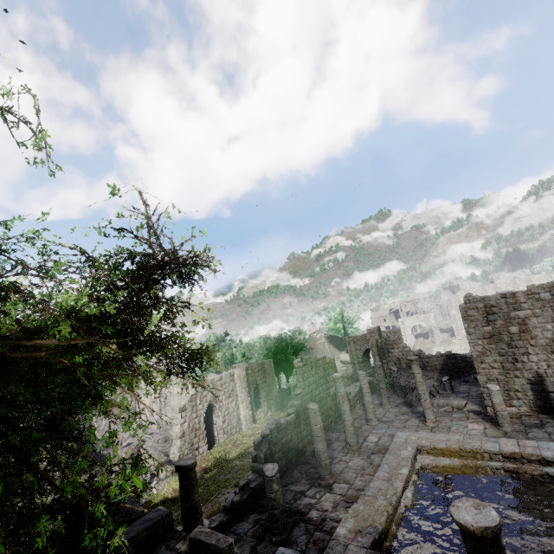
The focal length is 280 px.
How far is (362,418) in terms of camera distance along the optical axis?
773 inches

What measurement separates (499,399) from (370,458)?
737 centimetres

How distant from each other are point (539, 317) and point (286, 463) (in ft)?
53.5

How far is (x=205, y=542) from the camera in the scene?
3.40 m

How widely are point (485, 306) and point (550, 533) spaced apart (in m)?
11.7

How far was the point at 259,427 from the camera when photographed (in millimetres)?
28016

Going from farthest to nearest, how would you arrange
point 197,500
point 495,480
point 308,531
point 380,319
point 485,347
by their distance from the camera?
1. point 380,319
2. point 485,347
3. point 495,480
4. point 308,531
5. point 197,500

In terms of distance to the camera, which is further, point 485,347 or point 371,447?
point 485,347

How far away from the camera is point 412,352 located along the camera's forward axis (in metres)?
28.3

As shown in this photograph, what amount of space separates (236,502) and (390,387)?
743 inches

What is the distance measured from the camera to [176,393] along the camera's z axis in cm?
3384

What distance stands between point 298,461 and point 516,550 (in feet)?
30.8

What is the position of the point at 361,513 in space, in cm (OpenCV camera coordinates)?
(296, 830, 971)

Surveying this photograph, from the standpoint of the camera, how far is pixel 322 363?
1989 centimetres

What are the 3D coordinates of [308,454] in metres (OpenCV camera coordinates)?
(1.79, 10.02, 15.67)

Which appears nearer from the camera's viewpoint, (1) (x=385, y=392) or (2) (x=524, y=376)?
(2) (x=524, y=376)

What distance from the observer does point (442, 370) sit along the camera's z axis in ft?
87.5

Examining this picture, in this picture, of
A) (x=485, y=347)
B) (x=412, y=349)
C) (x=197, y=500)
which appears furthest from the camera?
(x=412, y=349)

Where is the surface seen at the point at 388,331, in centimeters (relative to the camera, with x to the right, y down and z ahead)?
(1542, 762, 3841)

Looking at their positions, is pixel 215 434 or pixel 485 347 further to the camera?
pixel 215 434

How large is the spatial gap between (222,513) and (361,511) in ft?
18.7

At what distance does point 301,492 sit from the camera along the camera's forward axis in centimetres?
1227

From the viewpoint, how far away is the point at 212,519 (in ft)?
36.4
